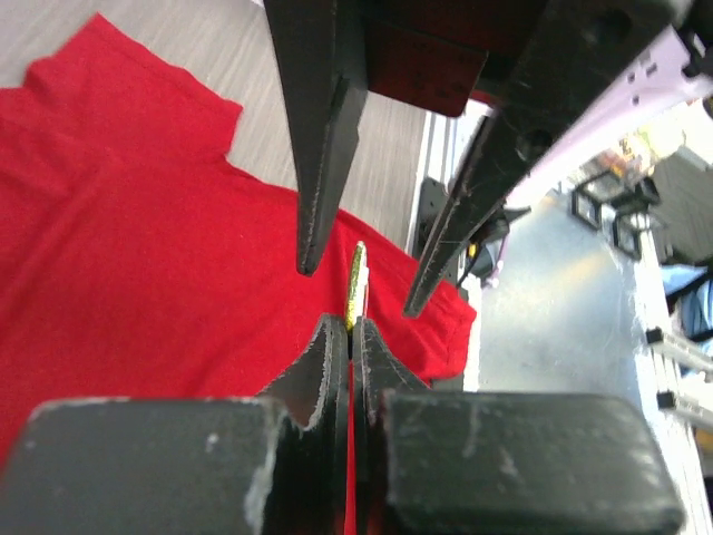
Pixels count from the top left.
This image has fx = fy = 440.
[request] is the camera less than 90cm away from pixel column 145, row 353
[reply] Yes
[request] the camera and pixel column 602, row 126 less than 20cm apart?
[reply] No
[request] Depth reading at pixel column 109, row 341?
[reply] It's roughly 36.8cm from the lens.
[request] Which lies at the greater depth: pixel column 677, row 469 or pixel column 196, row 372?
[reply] I'd go with pixel column 677, row 469.
